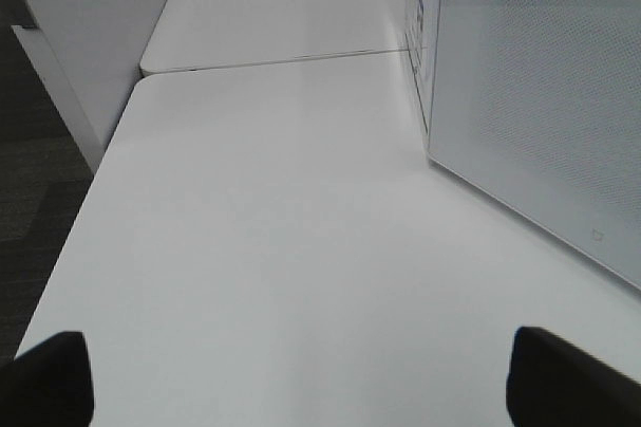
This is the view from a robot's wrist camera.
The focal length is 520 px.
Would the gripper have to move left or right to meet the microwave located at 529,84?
Should be right.

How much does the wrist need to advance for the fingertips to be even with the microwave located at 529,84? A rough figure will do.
Roughly 11 inches ahead of the tips.

